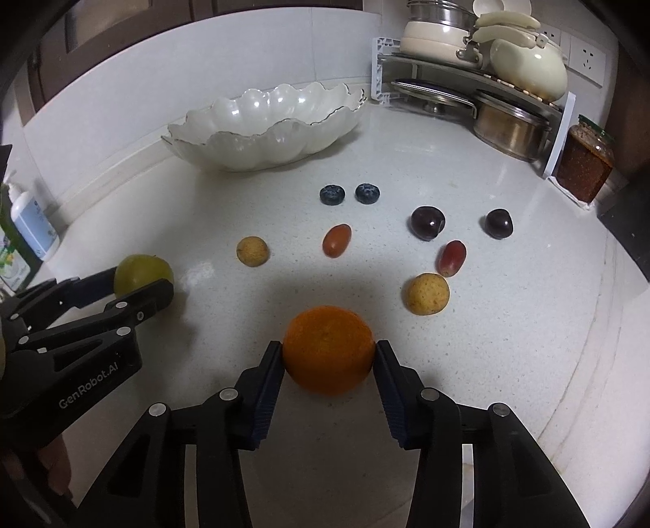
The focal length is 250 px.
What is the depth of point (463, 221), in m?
0.21
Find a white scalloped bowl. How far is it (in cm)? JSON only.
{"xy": [260, 125], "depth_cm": 36.1}
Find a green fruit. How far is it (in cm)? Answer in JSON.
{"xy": [136, 272], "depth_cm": 12.8}
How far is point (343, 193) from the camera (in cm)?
21.8
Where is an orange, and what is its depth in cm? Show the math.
Pixel: (328, 347)
Edge pixels: (284, 339), (372, 361)
Size in the image = √((372 − 284)² + (361 − 339)²) = 91 px
Real size ≈ 4.0 cm
Depth = focal length × real size ÷ size in the image = 250 × 4.0 ÷ 91 = 11.0 cm
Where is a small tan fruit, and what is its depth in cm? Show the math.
Pixel: (251, 248)
Edge pixels: (245, 237), (259, 265)
Size in the image = √((259 − 245)² + (265 − 237)²) = 31 px
Real size ≈ 2.3 cm
Depth = focal length × real size ÷ size in the image = 250 × 2.3 ÷ 31 = 18.5 cm
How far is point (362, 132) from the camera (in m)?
0.34
